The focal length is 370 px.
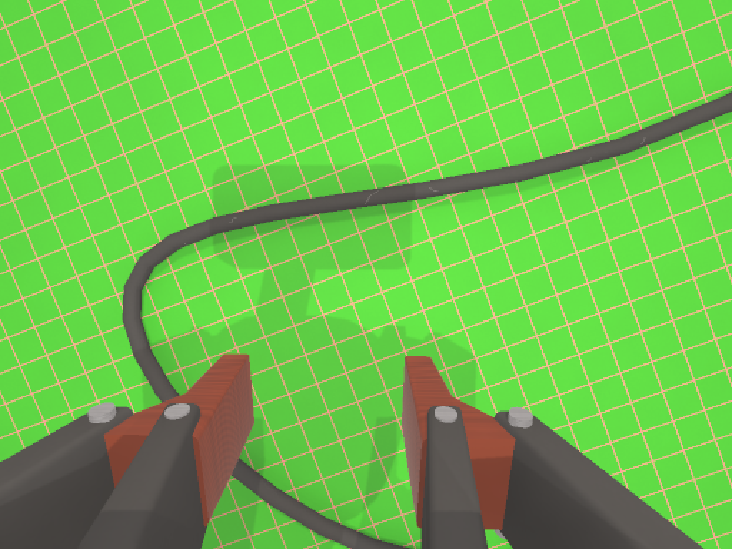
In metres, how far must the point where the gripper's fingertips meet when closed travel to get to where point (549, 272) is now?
0.09

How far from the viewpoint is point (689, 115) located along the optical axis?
0.13m

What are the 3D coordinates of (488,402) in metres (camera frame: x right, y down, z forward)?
(0.047, 0.049, 0.144)

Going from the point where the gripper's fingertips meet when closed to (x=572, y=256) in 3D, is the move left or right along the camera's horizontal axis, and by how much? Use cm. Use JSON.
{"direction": "right", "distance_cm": 8.8}

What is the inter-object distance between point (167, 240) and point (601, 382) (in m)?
0.17

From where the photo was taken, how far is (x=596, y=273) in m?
0.14

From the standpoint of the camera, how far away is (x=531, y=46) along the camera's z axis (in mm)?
136

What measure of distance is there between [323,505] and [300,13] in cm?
18.9

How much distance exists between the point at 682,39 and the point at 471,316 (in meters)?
0.12

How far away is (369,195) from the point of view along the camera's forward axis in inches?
5.30

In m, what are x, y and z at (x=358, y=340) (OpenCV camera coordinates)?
(-0.003, 0.026, 0.144)

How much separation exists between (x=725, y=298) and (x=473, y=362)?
9.6cm

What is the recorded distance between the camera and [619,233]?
138mm

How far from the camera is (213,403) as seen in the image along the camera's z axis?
0.268 feet

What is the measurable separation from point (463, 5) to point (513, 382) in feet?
0.47

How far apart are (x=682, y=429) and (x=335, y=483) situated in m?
0.14

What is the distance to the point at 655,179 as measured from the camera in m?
0.14

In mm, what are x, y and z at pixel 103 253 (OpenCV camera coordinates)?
(-103, -8, 146)

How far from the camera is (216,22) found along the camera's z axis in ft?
0.46

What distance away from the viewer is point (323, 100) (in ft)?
0.46

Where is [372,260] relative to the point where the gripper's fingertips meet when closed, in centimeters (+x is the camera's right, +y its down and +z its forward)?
(1.3, -3.9, 3.5)
